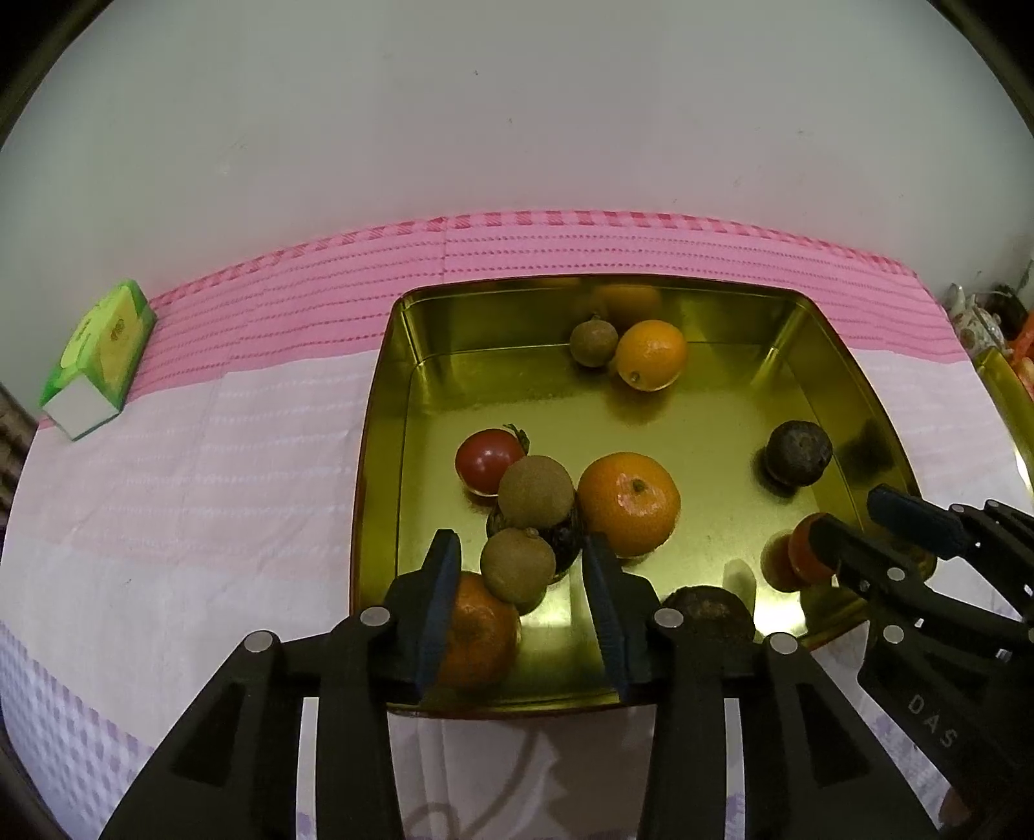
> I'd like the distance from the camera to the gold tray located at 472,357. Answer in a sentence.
The camera is separated from the gold tray located at 472,357 by 215 mm.
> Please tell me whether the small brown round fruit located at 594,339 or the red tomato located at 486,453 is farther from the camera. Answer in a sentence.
As for the small brown round fruit located at 594,339 and the red tomato located at 486,453, the farther away is the small brown round fruit.
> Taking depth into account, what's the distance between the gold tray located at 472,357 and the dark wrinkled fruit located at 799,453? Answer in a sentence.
From the gold tray located at 472,357 to the dark wrinkled fruit located at 799,453 it is 178 mm.
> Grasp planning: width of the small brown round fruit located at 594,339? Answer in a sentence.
From the image, the width of the small brown round fruit located at 594,339 is estimated at 24 mm.
